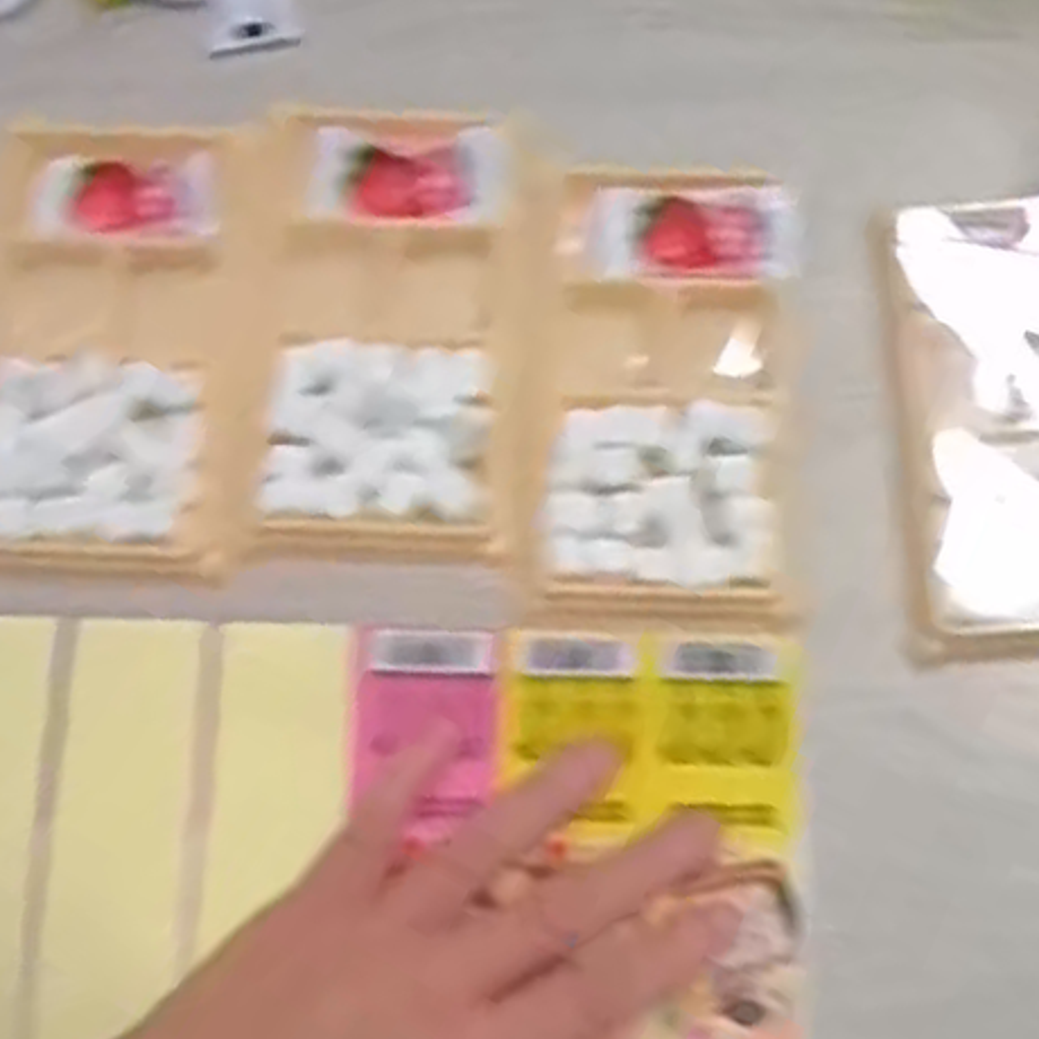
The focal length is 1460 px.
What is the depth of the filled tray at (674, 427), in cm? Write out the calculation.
Edges: (657, 172), (657, 623)
True size ≈ 12.7 cm
Size in the image = 623 - 172 = 451 px
Distance from the camera = focal length · true size / size in the image = 1460 · 12.7 / 451 = 41.1 cm
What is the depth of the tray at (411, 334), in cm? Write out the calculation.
Edges: (406, 113), (377, 558)
True size ≈ 12.6 cm
Size in the image = √((406 - 377)² + (558 - 113)²) = 446 px
Distance from the camera = focal length · true size / size in the image = 1460 · 12.6 / 446 = 41.2 cm
